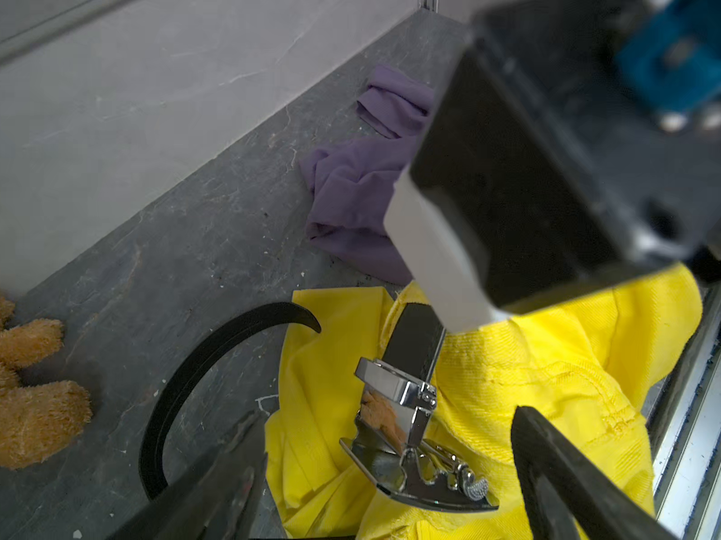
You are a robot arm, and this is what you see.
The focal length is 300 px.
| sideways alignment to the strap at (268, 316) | 15.9 cm left |
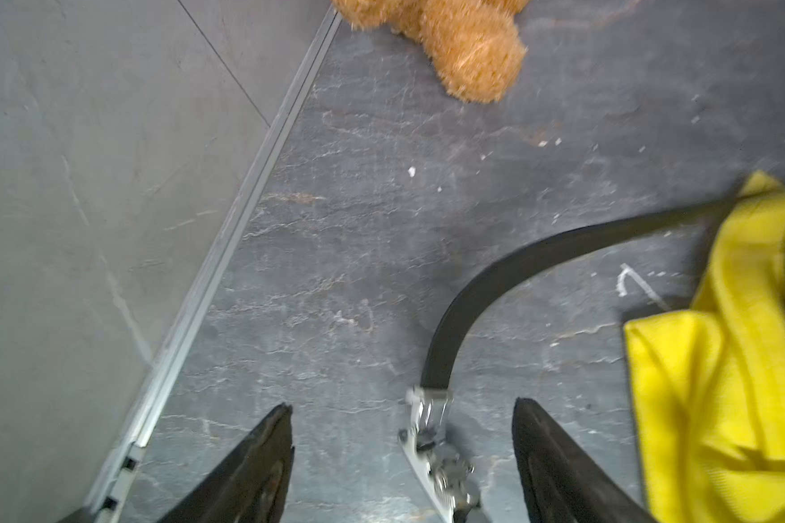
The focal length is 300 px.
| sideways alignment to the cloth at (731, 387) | 20.4 cm right |
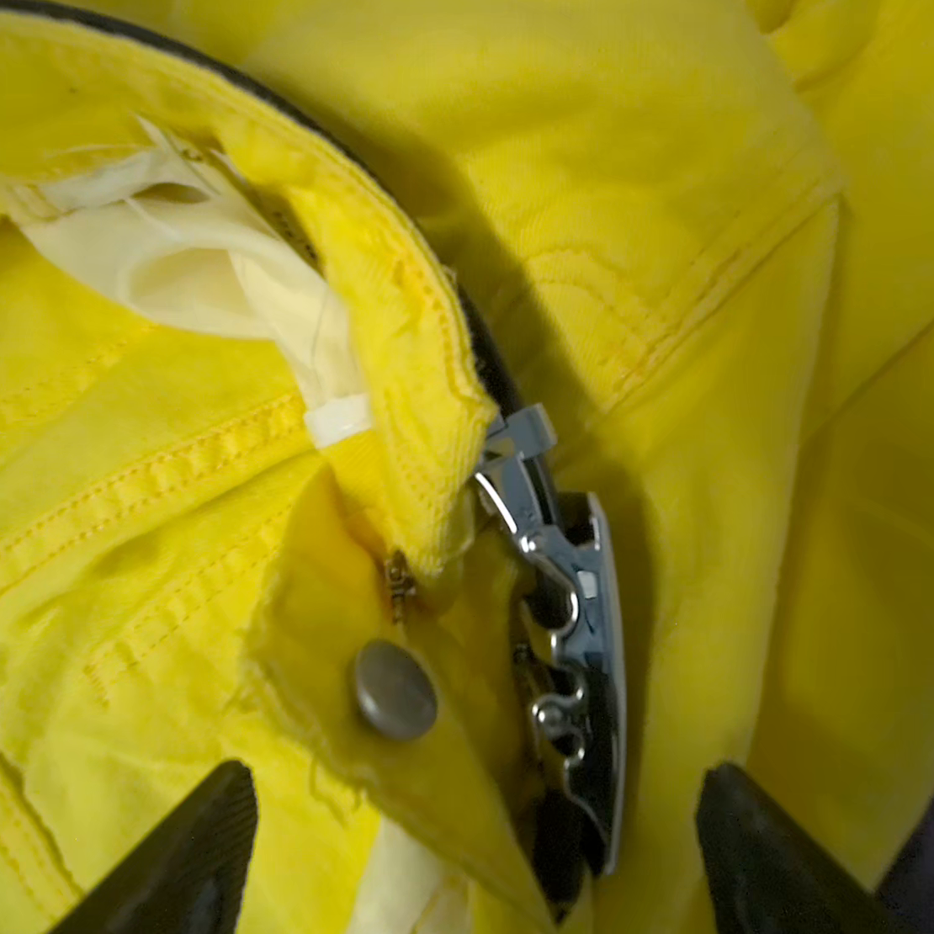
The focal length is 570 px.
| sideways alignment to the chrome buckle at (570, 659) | 1.4 cm right |
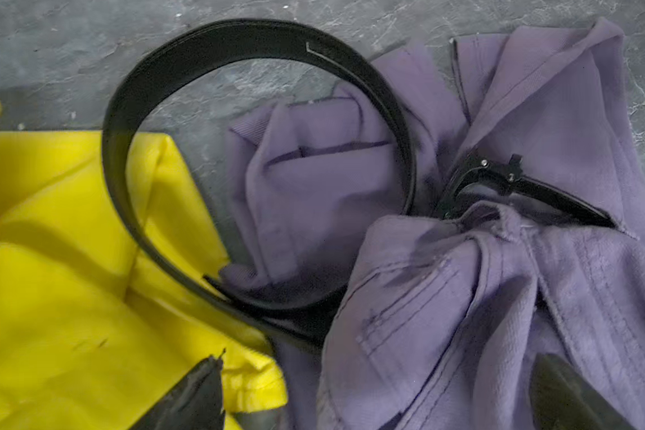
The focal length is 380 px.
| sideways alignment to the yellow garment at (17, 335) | 17.9 cm left |
